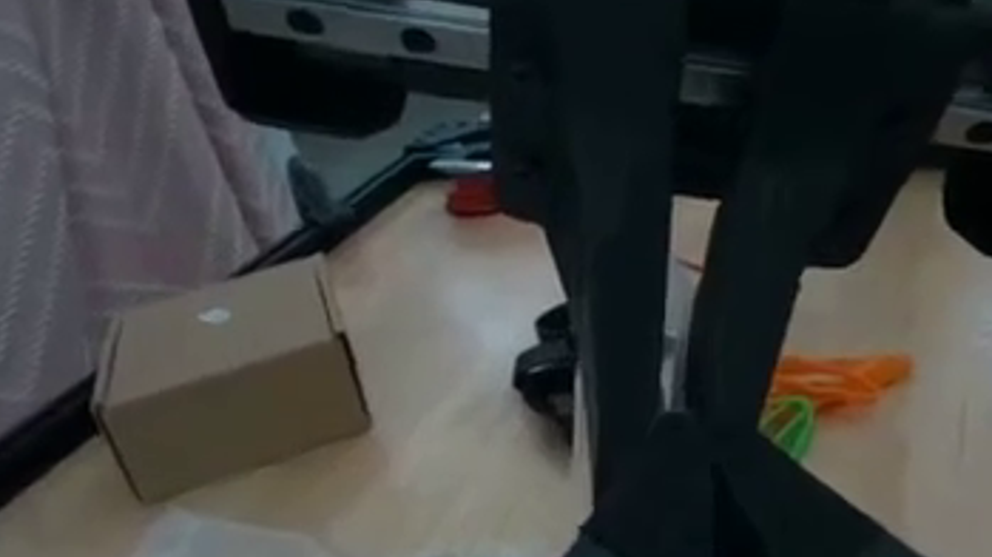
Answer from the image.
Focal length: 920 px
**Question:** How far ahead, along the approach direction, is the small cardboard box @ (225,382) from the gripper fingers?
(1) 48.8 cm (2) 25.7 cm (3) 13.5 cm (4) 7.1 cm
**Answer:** (2) 25.7 cm

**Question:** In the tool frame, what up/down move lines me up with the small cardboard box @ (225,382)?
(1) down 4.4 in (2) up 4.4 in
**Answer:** (1) down 4.4 in

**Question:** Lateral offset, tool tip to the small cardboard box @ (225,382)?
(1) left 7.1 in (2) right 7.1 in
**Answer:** (1) left 7.1 in

